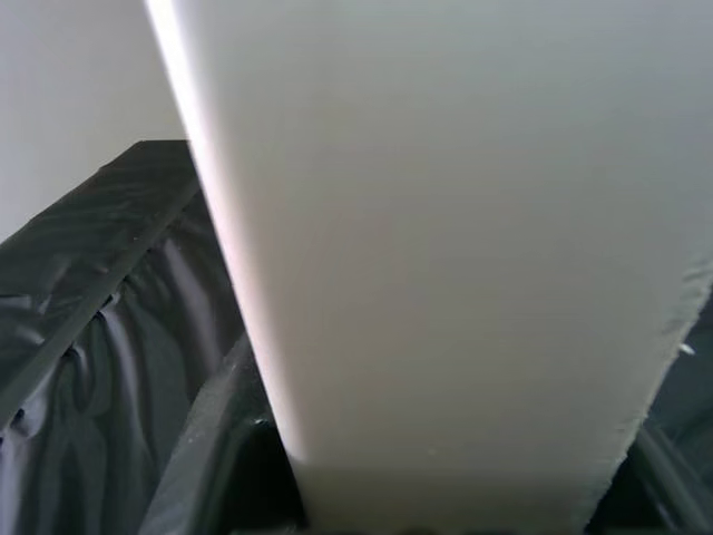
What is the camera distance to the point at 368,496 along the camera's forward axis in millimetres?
60

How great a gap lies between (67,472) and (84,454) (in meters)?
0.01

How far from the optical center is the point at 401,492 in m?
0.06

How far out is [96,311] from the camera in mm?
334

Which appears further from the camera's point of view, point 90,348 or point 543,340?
point 90,348

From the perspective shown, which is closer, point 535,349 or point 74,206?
point 535,349

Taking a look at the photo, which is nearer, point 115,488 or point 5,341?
point 115,488

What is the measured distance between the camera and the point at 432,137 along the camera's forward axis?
4.2 cm

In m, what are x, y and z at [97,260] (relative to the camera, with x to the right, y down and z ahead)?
(-0.229, -0.011, 0.388)

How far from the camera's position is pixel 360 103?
1.58 inches

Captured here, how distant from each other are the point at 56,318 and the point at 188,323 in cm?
10.5

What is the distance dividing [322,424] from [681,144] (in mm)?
49

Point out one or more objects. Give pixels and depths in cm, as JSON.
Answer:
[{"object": "white panel", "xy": [445, 255], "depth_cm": 4.8}]

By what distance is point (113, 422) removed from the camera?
0.839 ft

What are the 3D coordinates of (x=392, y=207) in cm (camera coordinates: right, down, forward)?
(0.3, -0.7, 4.6)

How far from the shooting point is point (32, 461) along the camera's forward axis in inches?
9.35

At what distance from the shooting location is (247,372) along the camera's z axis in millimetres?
66

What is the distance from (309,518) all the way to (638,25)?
0.224 ft
